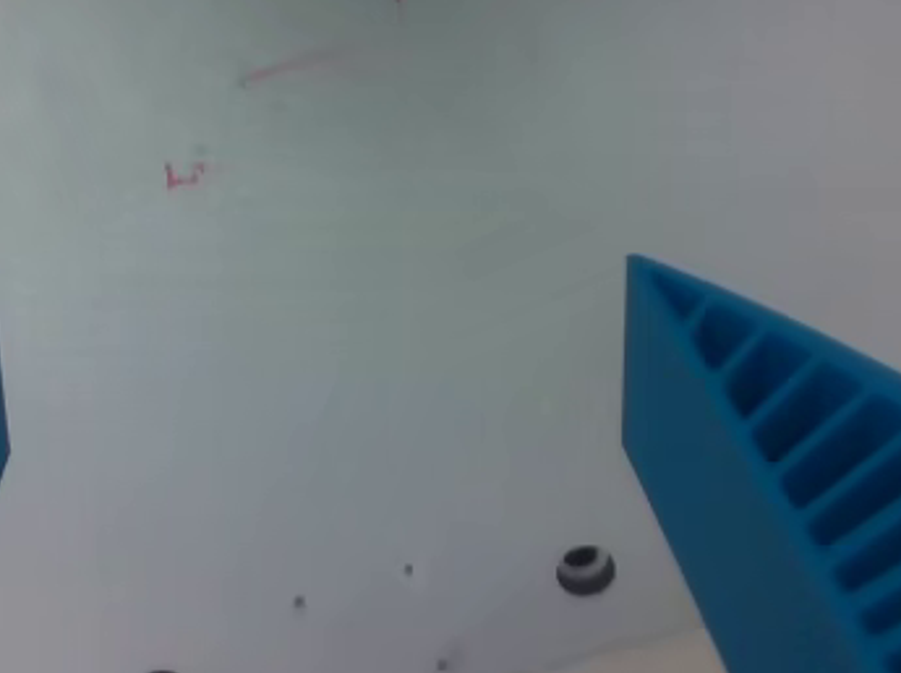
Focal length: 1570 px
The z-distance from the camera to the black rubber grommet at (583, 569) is 485mm.
